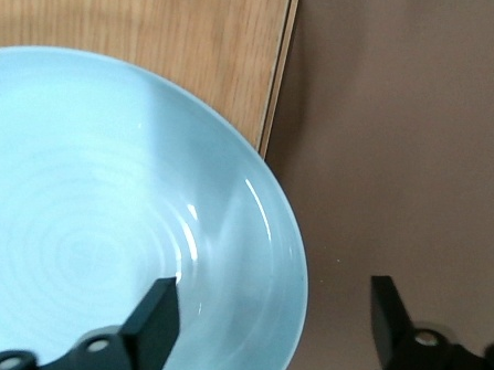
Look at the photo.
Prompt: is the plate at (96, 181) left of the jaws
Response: Yes.

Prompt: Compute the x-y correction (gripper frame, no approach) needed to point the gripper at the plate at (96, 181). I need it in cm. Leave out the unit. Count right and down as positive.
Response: [-9.5, -3.0]

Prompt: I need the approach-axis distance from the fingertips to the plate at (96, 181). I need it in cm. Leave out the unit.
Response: 6.0

